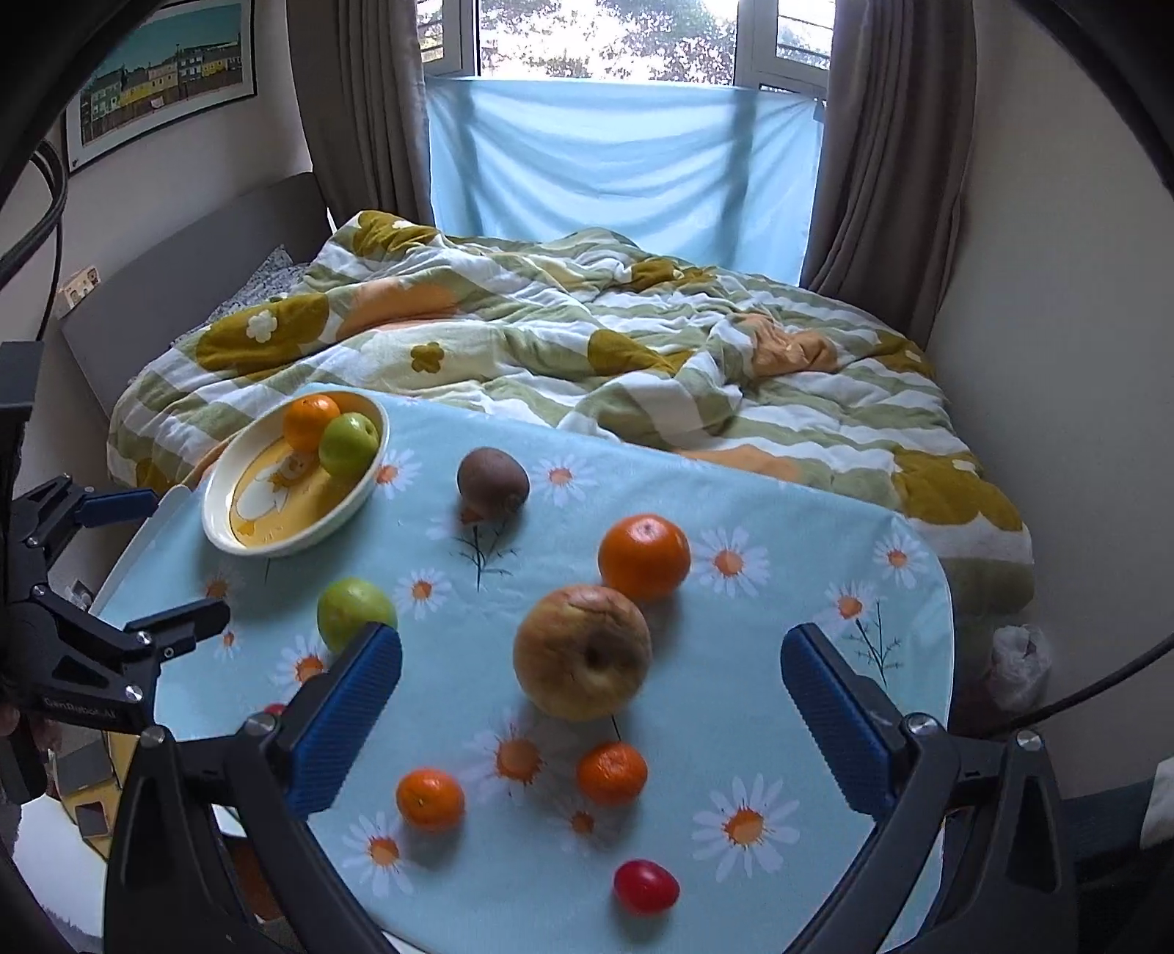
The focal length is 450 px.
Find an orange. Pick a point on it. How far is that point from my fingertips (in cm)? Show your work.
Where the fingertips would meet: at (592, 625), depth ≈ 12.9 cm
Orange: at (642, 551), depth ≈ 26.4 cm
Forward = object depth − fingertip depth = 26.4 − 12.9 = 13.5 cm
Right of the fingertips ≈ 3.1 cm
Down from the fingertips ≈ -0.7 cm
Straight-line distance = √(forward² + right² + down²) = √(13.5² + 3.1² + (-0.7)²) = 13.9 cm
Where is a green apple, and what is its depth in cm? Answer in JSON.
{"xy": [348, 445], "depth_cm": 31.8}
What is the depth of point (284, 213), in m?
1.035
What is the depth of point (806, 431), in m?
0.674
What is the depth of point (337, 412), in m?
0.365
